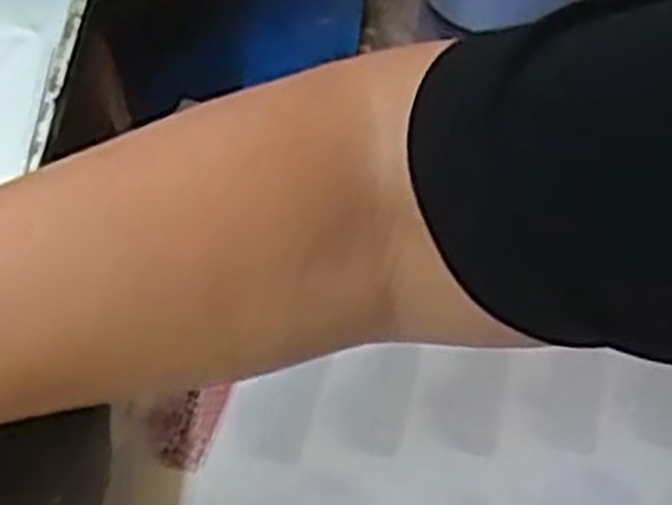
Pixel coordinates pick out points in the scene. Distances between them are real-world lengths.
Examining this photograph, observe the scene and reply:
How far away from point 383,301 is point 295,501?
18.3 centimetres

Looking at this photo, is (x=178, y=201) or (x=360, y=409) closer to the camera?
(x=178, y=201)

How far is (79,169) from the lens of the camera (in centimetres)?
30.6

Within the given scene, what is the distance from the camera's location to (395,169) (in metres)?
0.31

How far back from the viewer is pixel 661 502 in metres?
0.46

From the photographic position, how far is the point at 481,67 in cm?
29.4

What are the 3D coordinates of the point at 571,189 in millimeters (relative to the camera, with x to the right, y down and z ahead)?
(63, -17, 285)

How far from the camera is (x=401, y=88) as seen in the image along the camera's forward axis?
1.024 feet

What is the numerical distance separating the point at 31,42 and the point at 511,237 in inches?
10.90

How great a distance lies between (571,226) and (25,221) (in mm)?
148

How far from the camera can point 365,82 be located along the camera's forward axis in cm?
31.7

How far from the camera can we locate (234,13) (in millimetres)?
690

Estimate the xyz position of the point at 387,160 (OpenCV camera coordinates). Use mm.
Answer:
(15, -27, 308)

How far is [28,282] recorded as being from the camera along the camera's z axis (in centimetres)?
28.8

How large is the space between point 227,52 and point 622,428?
33.5cm

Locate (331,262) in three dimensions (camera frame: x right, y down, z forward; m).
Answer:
(-0.001, 0.003, 0.309)

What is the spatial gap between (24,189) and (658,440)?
30.2 centimetres

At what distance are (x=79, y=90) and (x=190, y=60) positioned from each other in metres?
0.17

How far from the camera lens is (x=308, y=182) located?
1.001ft
